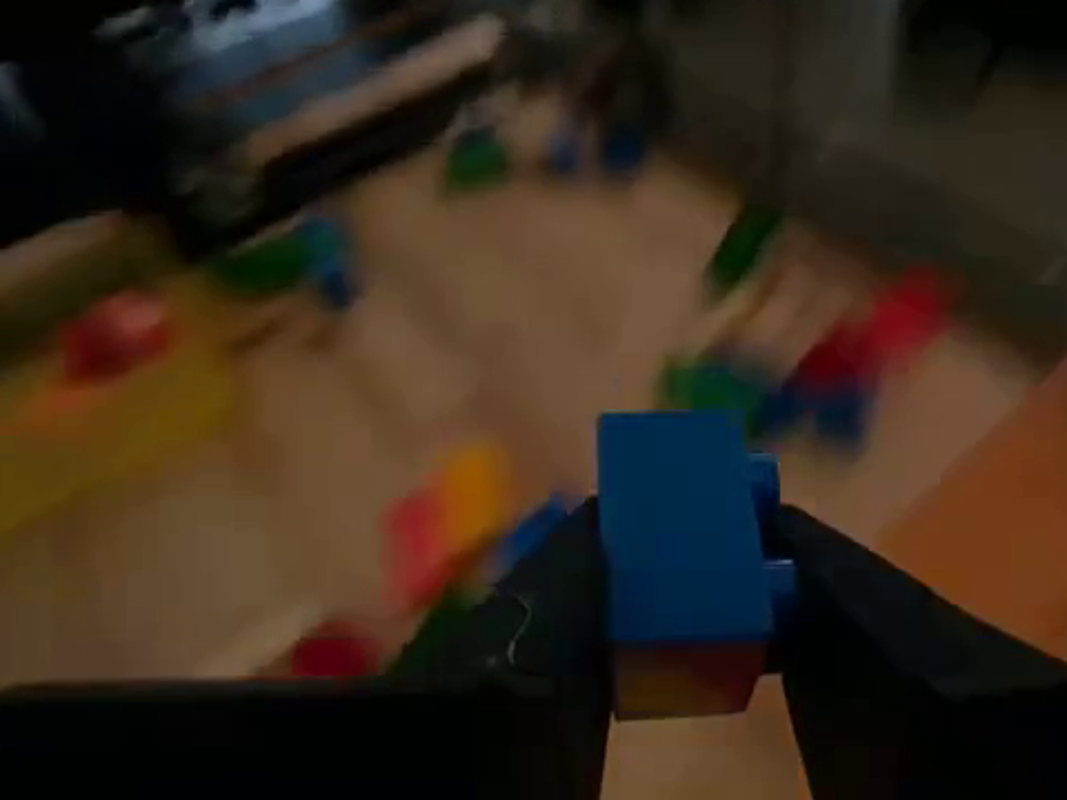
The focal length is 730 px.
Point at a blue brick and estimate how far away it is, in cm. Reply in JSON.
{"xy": [681, 534], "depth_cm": 8.7}
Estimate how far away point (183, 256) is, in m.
0.61
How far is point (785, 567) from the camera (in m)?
0.09
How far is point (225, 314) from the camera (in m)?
0.56
